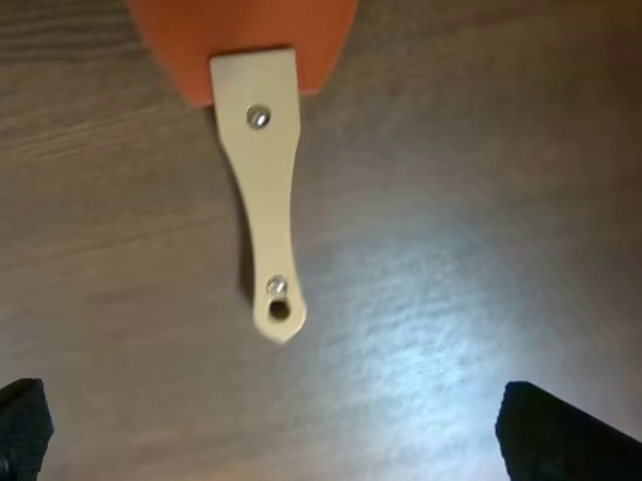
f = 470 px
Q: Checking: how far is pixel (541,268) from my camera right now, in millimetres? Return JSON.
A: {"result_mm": 250}
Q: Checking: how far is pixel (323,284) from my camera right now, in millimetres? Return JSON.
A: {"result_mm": 236}
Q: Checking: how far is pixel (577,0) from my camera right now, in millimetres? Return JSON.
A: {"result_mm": 211}
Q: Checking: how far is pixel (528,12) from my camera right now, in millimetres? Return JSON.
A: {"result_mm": 209}
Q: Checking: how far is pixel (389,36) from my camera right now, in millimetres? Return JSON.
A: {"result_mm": 204}
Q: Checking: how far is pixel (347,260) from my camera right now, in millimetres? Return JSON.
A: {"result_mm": 233}
